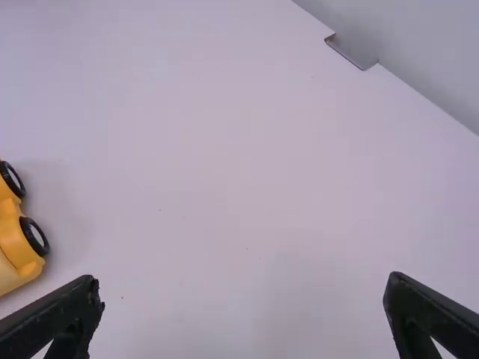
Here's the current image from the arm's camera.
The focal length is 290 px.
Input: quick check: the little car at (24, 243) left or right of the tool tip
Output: Left.
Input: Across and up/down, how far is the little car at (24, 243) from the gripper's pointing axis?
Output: Left by 122 mm / down by 29 mm.
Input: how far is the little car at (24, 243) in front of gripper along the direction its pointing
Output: 61 mm.
